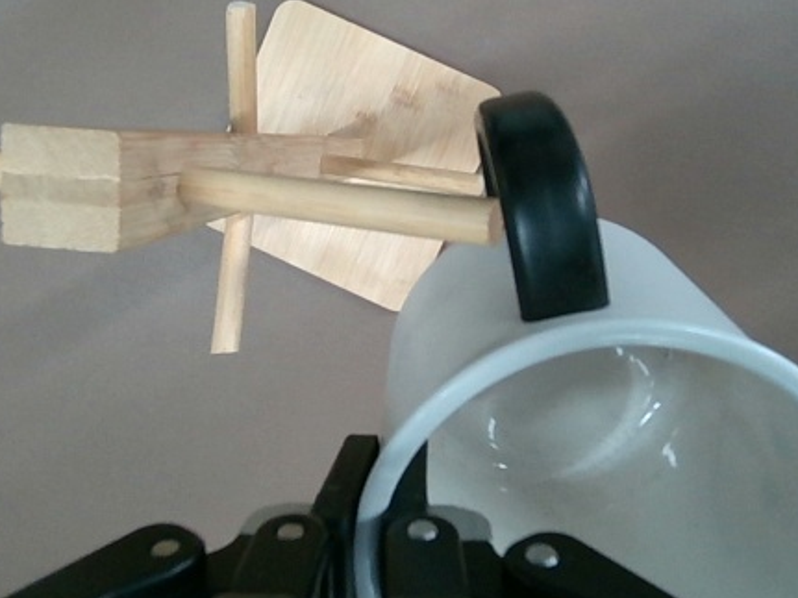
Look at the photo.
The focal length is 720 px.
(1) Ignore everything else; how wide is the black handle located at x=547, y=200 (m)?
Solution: 0.017 m.
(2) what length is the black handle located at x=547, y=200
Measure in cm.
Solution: 4.3 cm.
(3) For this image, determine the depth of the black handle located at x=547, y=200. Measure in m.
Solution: 0.129 m.
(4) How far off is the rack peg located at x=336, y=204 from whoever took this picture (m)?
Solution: 0.156 m.
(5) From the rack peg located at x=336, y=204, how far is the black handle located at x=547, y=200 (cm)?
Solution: 4.9 cm.
